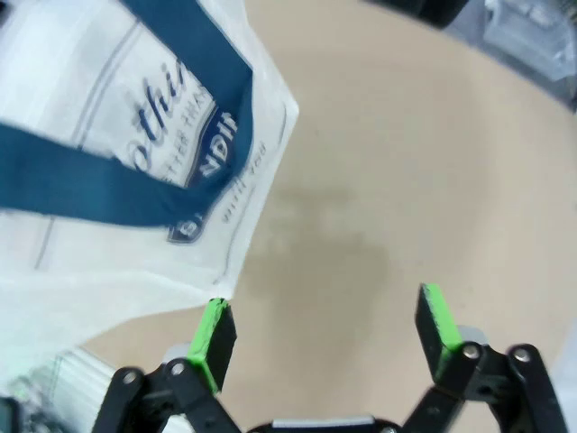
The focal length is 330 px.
depth order the spot at column 465, row 353 vs the spot at column 235, row 400 - farther = spot at column 235, row 400
depth order the spot at column 395, row 231 vs the spot at column 156, row 387 - farther = spot at column 395, row 231
Euclidean distance the spot at column 373, row 324 to the spot at column 156, row 387 (cm) = 29.7
the spot at column 349, row 204 camera range (cm) = 35.3
the spot at column 432, row 190 depth value (cm) = 35.2
